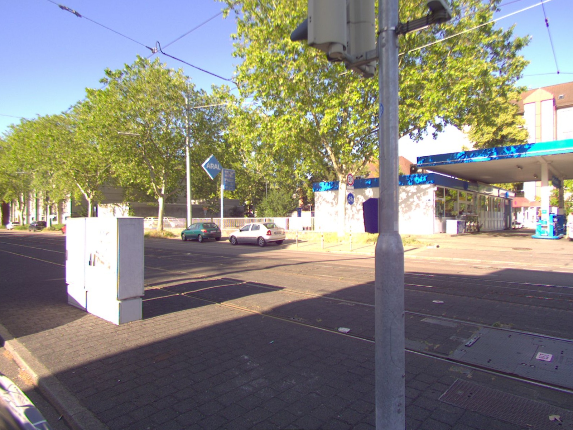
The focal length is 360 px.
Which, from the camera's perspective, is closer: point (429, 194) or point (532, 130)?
point (429, 194)

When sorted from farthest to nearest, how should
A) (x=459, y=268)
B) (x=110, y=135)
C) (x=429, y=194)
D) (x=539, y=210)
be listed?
(x=539, y=210)
(x=110, y=135)
(x=429, y=194)
(x=459, y=268)

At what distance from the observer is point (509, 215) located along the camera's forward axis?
40.4 m

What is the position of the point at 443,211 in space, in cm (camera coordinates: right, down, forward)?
(1095, -26, 2474)

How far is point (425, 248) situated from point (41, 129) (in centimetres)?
4485

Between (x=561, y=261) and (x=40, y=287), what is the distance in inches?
615

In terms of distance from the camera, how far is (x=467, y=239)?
2046 cm

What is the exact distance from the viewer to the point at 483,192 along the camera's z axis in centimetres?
3123

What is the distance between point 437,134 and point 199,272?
55.0 ft

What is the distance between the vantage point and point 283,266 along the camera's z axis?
10.3 m

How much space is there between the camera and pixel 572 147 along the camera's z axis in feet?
57.9

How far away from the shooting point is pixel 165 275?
9091 mm

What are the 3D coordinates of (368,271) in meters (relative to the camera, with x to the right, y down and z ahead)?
(2.15, 1.44, 9.31)

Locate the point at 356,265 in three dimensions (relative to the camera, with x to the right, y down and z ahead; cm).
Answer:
(214, 149, 1082)

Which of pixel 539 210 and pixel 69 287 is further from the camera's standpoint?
pixel 539 210

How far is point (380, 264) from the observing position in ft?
37.0

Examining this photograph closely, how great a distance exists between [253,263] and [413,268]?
15.5 feet

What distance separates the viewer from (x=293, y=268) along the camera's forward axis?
32.6ft

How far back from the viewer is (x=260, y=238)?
843 inches

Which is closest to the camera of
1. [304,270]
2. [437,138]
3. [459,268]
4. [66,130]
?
[304,270]

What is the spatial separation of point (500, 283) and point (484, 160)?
15392 mm

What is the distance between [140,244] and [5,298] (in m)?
3.78

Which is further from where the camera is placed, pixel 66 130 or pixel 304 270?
pixel 66 130
